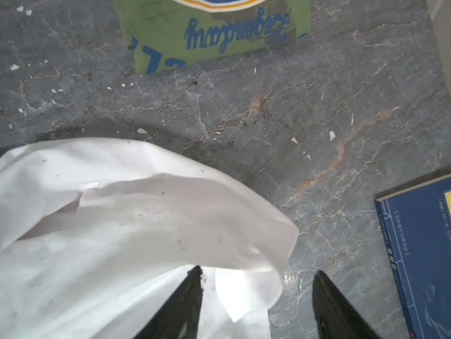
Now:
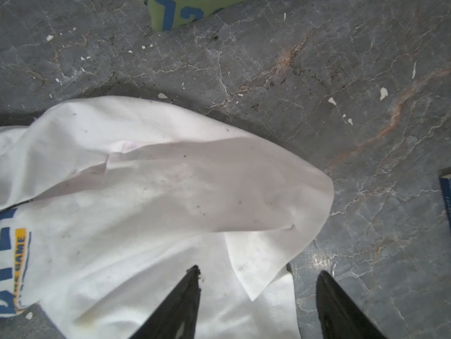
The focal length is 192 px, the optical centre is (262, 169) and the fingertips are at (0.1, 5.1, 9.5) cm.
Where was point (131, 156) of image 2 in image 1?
[106, 192]
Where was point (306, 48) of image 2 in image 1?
[273, 97]
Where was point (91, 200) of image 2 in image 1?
[63, 242]
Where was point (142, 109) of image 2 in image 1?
[120, 150]
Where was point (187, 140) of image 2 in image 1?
[166, 173]
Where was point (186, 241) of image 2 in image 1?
[168, 275]
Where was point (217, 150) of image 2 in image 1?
[194, 188]
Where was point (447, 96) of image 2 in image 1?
[374, 139]
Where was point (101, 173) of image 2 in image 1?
[72, 211]
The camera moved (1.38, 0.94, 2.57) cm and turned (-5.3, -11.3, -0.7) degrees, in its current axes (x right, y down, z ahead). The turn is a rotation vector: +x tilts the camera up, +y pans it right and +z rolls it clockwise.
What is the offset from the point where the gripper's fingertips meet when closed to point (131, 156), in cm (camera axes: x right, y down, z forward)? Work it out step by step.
Same point in image 1: (106, 192)
Lens distortion: small
With the camera's turn undone = (106, 192) rotated by (5.3, 11.3, 0.7) degrees = (161, 171)
Parallax in x = 161 - 131 = 30 px
Pixels from centre = 161 - 262 = -101 px
Depth = (focal length * move right - pixels from centre * move ahead) / parallax = (192 * 1.38 - (-101) * 2.57) / 30 = (264.96 - (-259.57)) / 30 = 524.53 / 30 = 17.5 cm
Right of the camera = (x - centre x) * depth / focal length = (131 - 262) * 17.5 / 192 = -11.9 cm
Down from the camera = (y - centre y) * depth / focal length = (156 - 169) * 17.5 / 192 = -1.2 cm
Offset = (right, down, depth) - fingertips = (-11.9, -1.2, 17.5) - (0.1, 5.1, 9.5) = (-12.0, -6.3, 8.0) cm
Between the fingers? no
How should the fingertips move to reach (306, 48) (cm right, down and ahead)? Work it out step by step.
Same point in image 1: (273, 97)
Lens distortion: small, but non-square pixels can throw off triangulation
Depth ~ 17.9 cm
Right of the camera ~ 4.1 cm
Down from the camera ~ -10.5 cm
Offset = (right, down, depth) - fingertips = (4.1, -10.5, 17.9) - (0.1, 5.1, 9.5) = (4.0, -15.6, 8.4) cm
Between the fingers? no
